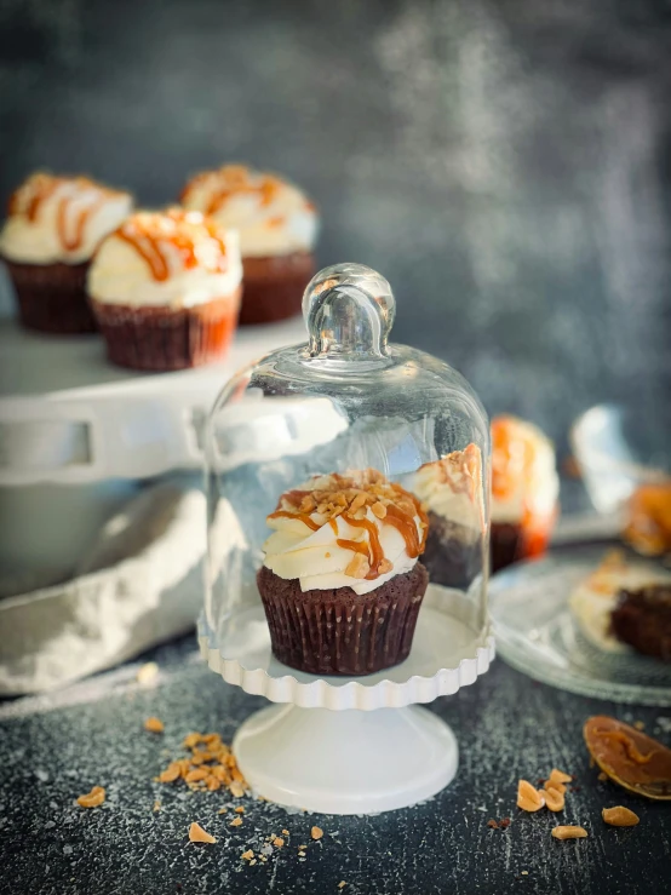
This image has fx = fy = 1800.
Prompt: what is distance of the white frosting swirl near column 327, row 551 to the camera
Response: about 70.5 centimeters

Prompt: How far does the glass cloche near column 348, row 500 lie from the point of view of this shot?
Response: about 71.7 centimeters

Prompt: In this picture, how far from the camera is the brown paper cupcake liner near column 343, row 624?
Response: about 71.5 centimeters

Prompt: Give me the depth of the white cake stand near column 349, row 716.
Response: about 74.0 centimeters

